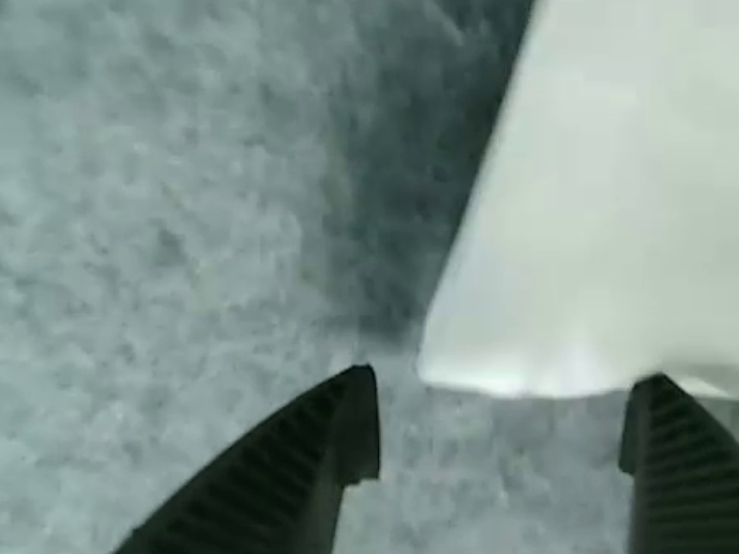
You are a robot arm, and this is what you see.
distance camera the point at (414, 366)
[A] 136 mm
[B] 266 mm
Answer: A
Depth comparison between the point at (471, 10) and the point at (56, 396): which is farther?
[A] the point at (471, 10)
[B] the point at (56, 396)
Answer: B
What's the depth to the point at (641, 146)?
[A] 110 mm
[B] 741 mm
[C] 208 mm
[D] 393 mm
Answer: A
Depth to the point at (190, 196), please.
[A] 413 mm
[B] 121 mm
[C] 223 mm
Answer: B
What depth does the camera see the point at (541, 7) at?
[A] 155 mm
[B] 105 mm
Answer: B
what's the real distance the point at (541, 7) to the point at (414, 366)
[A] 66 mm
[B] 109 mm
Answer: A
